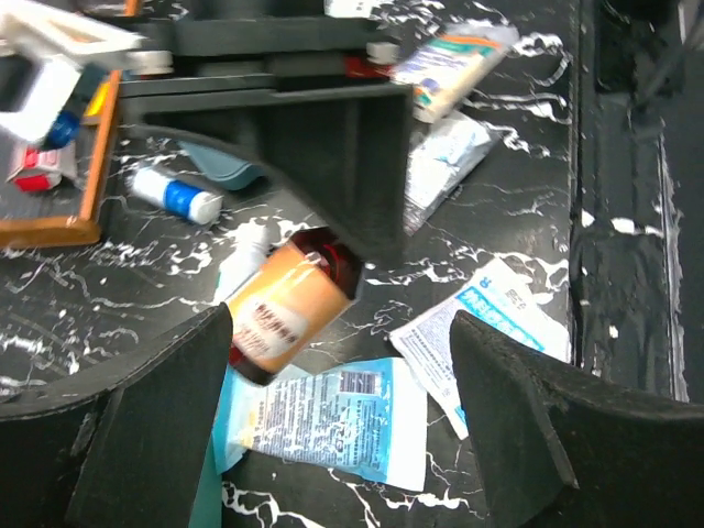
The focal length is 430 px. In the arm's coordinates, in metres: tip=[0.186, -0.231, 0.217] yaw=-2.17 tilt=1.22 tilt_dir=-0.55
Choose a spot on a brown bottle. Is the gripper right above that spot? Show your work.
Brown bottle: at (306, 283)
Going straight down, the gripper lands at: (379, 375)
Offset right in the image ~ -0.019 m
Offset up in the image ~ 0.024 m
Image right, in the arm's axes = (cos(yaw), sin(yaw)) = (cos(-2.17), sin(-2.17)) = (-0.564, -0.826)
Image up, in the arm's axes = (-sin(yaw), cos(yaw)) = (0.826, -0.564)
Move = offset right * image right + offset up * image up = -0.019 * (-0.564, -0.826) + 0.024 * (0.826, -0.564) = (0.031, 0.002) m
New position = tip + move = (0.186, -0.231) + (0.031, 0.002) = (0.217, -0.229) m
Distance to move = sqrt(0.031**2 + 0.002**2) = 0.031 m
Lined up (within 0.02 m)? 0.031 >= 0.02, so no
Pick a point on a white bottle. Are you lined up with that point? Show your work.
White bottle: at (238, 268)
Going straight down, the gripper lands at: (379, 375)
Offset right in the image ~ -0.109 m
Offset up in the image ~ 0.082 m
Image right, in the arm's axes = (cos(yaw), sin(yaw)) = (cos(-2.17), sin(-2.17)) = (-0.564, -0.826)
Image up, in the arm's axes = (-sin(yaw), cos(yaw)) = (0.826, -0.564)
Move = offset right * image right + offset up * image up = -0.109 * (-0.564, -0.826) + 0.082 * (0.826, -0.564) = (0.129, 0.044) m
New position = tip + move = (0.186, -0.231) + (0.129, 0.044) = (0.315, -0.187) m
Distance to move = sqrt(0.129**2 + 0.044**2) = 0.136 m
Lined up (within 0.02 m)? 0.136 >= 0.02, so no
